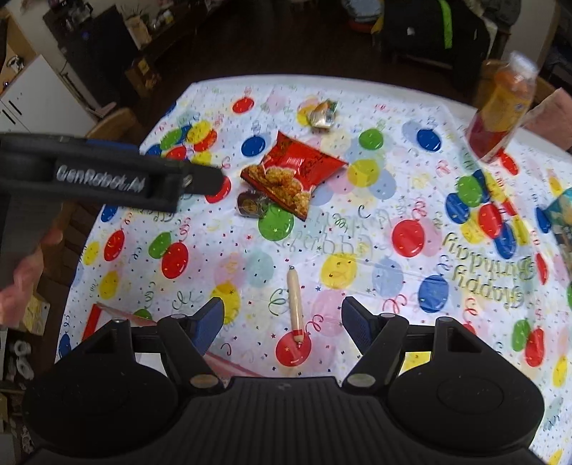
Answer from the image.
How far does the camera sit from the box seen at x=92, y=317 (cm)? The box seen at x=92, y=317 sits about 20.8 cm away.
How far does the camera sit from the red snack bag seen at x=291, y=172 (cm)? The red snack bag seen at x=291, y=172 sits about 30.3 cm away.
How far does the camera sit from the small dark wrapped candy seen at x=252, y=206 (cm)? The small dark wrapped candy seen at x=252, y=206 sits about 31.9 cm away.
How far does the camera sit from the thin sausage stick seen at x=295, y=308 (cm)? The thin sausage stick seen at x=295, y=308 sits about 28.5 cm away.
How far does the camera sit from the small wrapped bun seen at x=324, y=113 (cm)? The small wrapped bun seen at x=324, y=113 sits about 35.8 cm away.
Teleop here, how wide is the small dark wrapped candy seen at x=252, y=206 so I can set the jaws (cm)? The small dark wrapped candy seen at x=252, y=206: about 3.9 cm.
